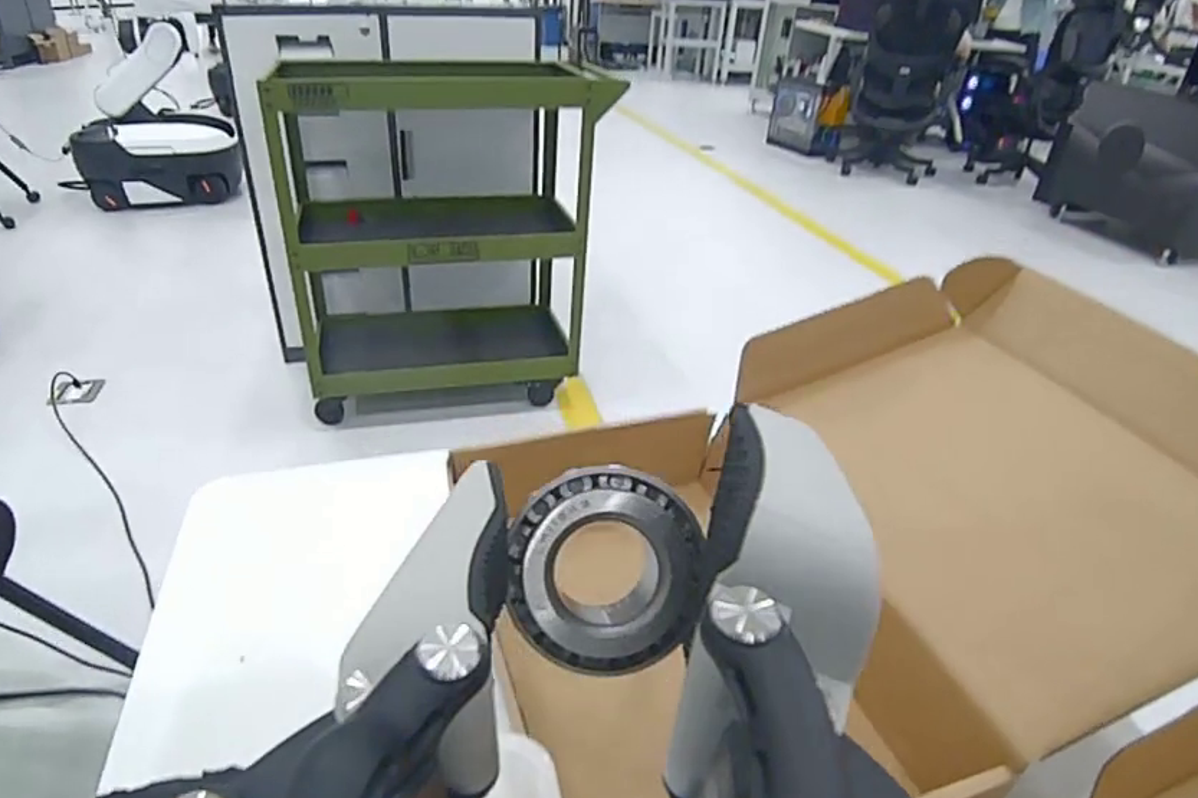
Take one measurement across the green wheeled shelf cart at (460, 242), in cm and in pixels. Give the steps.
Actual size ≈ 62.2 cm
Opposite edges: (285, 242), (586, 242)
Size in the image = 586 − 285 = 301 px
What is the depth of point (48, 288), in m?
2.23
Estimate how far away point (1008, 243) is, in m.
2.54
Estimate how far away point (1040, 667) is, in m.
0.33
